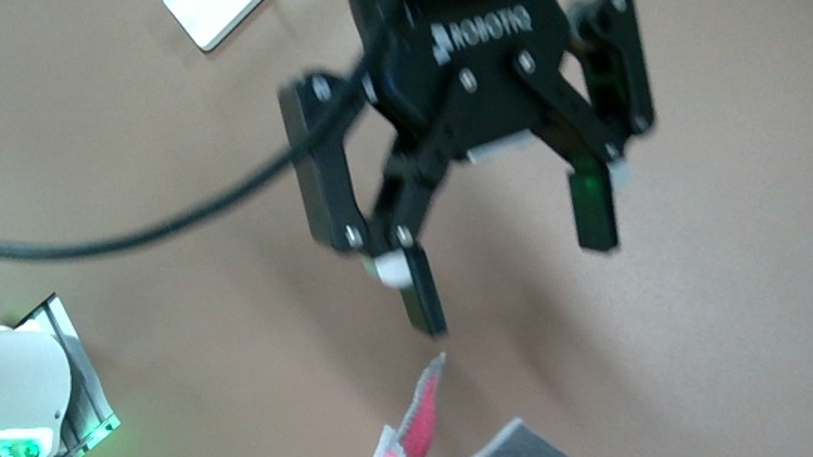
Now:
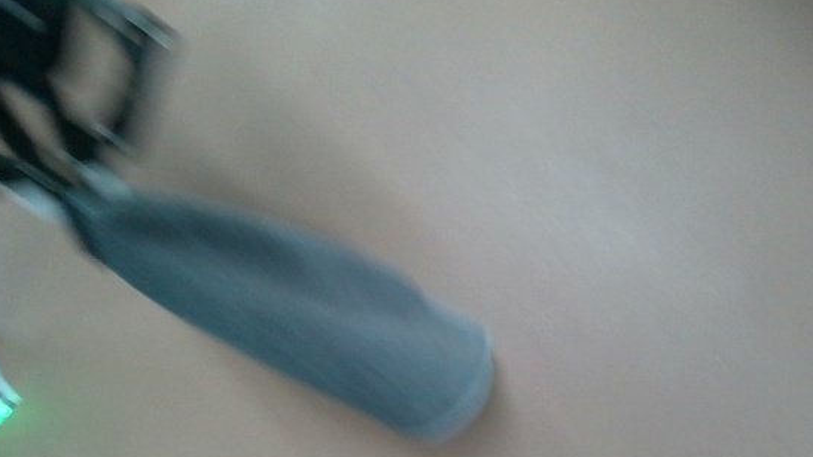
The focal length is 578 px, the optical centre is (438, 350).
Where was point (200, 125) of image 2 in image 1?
hidden
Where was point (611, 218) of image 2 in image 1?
[785, 311]
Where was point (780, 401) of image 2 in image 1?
out of view
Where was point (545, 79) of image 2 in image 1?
[720, 160]
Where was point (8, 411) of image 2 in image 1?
[104, 434]
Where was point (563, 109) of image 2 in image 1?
[738, 193]
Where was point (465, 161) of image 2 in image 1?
[625, 235]
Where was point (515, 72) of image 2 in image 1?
[688, 150]
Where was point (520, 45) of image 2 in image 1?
[695, 123]
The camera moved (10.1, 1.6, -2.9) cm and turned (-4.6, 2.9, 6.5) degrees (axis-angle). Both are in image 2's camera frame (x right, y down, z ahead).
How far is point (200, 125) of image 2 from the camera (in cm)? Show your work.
Match in image 1: hidden, so can't triangulate
Depth ~ 61.1 cm
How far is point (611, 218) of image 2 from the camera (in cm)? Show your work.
Match in image 1: (785, 311)
Lens distortion: small
Corrected for the turn = (785, 311) rotated by (4.6, -2.9, -6.5) degrees = (741, 229)
Parallax in x = 741 - 611 = 130 px
Pixels from centre = 741 - 438 = 303 px
Depth = (focal length * move right - pixels from centre * move ahead) / parallax = (578 * 10.1 - 303 * (-2.9)) / 130 = (5837.8 - (-878.7)) / 130 = 6716.5 / 130 = 51.7 cm
